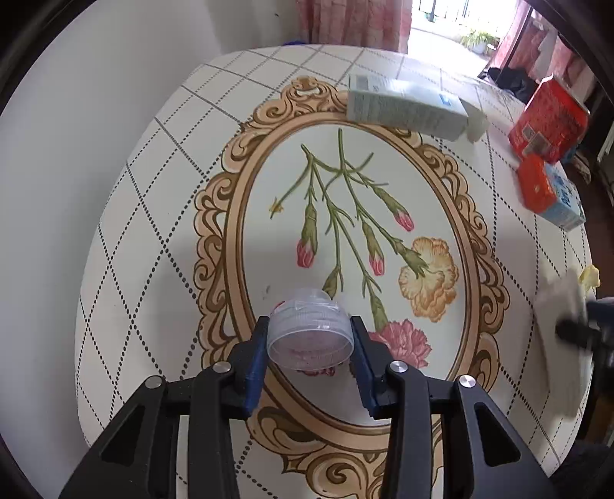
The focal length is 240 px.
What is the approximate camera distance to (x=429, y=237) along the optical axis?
14.0cm

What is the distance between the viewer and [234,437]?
0.353 feet

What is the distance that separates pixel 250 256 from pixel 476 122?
0.758ft

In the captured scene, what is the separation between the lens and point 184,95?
213 millimetres

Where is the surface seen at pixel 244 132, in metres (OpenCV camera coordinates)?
(-0.056, -0.111, 0.177)

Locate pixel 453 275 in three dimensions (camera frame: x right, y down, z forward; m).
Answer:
(0.093, 0.010, 0.132)

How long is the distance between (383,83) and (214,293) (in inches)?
7.98

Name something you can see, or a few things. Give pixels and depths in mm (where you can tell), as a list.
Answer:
- flowered tablecloth (161,192): 164 mm
- clear plastic cap (307,338)
- pale flat carton (407,108): 147 mm
- red can (549,119)

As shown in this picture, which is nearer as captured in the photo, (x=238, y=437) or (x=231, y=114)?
(x=238, y=437)

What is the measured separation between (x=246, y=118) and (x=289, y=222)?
0.122 m

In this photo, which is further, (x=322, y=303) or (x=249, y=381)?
(x=322, y=303)

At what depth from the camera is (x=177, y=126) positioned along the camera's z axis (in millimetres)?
192

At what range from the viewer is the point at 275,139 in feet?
0.565

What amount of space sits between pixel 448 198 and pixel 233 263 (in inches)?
6.19

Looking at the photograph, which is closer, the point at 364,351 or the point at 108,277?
the point at 364,351

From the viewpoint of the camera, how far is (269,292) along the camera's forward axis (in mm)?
135

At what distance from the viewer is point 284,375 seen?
120 mm

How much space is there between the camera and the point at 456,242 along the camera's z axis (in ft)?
0.454
